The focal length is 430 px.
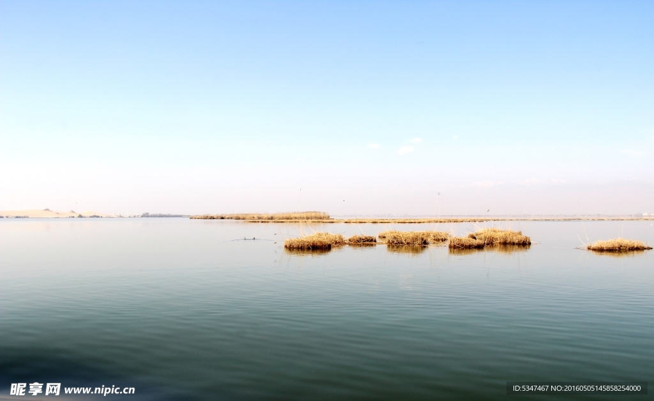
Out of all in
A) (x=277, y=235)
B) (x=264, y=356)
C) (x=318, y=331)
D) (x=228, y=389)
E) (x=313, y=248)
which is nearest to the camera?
(x=228, y=389)

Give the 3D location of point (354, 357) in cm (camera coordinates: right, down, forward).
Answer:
(44, 256, 696)

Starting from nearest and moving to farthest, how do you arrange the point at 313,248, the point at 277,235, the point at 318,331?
the point at 318,331, the point at 313,248, the point at 277,235

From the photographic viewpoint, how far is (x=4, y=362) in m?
6.94

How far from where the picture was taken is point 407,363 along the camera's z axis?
22.0 ft

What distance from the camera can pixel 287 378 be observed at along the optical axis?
6.16 meters

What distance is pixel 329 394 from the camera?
5.65 m

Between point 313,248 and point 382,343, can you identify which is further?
point 313,248

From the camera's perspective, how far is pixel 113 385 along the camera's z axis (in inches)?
236

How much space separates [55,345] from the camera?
777 centimetres

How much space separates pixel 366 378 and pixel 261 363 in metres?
1.72

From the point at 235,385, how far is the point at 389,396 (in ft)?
6.92

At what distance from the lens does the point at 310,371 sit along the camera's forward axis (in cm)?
641

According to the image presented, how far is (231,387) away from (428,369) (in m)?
2.89

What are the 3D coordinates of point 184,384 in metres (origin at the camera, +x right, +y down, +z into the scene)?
(-1.98, 2.56, 5.96)

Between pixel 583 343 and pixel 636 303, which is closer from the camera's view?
pixel 583 343

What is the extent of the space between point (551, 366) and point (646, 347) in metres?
2.28

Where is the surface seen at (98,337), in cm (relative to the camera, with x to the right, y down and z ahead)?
(-439, 263, 822)

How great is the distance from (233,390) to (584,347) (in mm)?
5960

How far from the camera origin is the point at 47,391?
5949mm

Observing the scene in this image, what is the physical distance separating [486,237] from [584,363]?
24254 mm

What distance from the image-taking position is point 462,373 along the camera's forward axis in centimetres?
631

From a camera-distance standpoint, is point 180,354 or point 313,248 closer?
point 180,354
